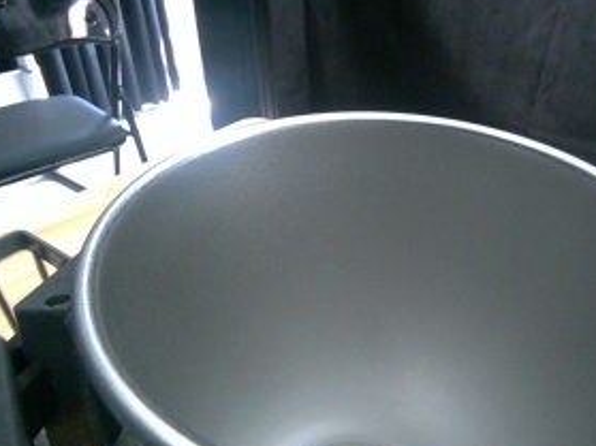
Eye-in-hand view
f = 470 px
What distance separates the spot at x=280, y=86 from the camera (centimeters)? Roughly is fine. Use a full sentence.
The spot at x=280, y=86 appears at a camera distance of 150 cm.
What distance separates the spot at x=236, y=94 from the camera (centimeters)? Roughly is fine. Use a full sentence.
The spot at x=236, y=94 appears at a camera distance of 149 cm.
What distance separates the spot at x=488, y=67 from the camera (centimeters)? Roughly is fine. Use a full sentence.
The spot at x=488, y=67 appears at a camera distance of 112 cm.
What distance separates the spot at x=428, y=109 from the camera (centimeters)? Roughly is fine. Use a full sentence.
The spot at x=428, y=109 appears at a camera distance of 129 cm.
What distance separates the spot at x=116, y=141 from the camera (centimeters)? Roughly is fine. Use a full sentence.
The spot at x=116, y=141 appears at a camera distance of 106 cm.
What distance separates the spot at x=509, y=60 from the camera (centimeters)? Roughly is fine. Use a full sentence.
The spot at x=509, y=60 appears at a camera distance of 107 cm.
